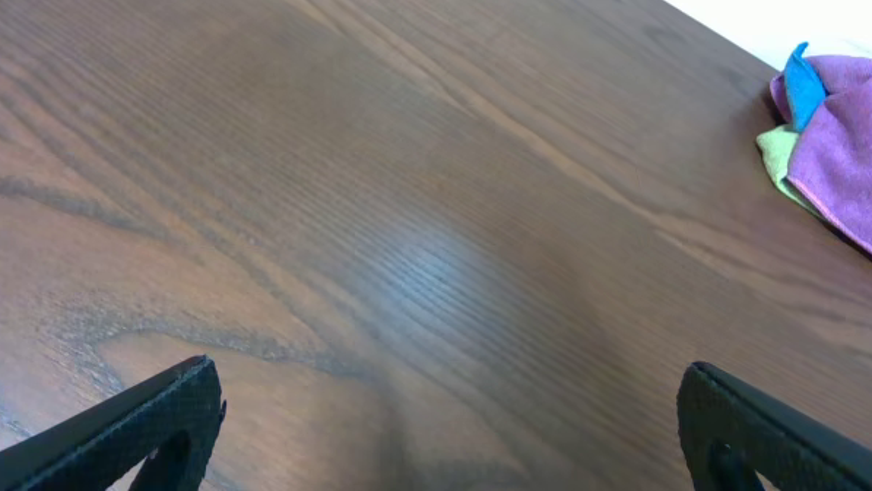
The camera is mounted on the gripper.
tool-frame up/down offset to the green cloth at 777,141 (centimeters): 2.8 down
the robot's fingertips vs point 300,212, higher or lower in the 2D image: lower
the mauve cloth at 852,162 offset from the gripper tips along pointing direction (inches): 11.0
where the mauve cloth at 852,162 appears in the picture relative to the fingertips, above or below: above
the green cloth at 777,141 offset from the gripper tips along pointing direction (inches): 12.6
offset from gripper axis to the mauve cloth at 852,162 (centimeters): 31.2 right and 3.5 down
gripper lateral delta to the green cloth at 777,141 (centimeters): 27.9 right
